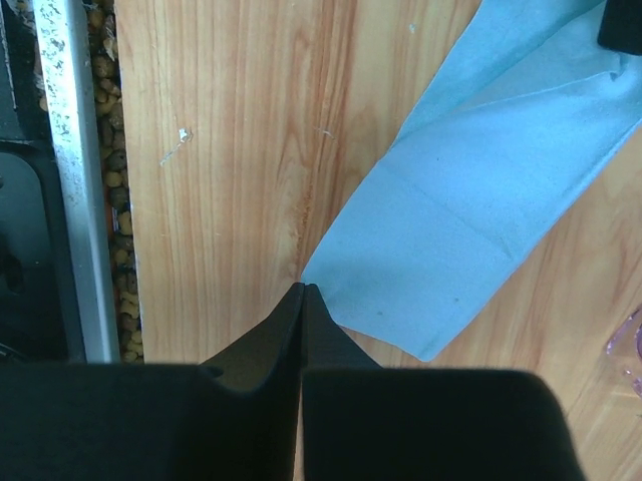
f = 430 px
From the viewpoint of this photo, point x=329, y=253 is 156 mm away.
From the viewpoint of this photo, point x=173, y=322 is 170 mm away.
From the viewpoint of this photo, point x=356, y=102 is 135 mm away.
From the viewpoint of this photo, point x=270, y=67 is 129 mm away.
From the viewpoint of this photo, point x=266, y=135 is 139 mm away.
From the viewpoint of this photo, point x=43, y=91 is 137 mm away.
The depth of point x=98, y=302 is 168 mm.
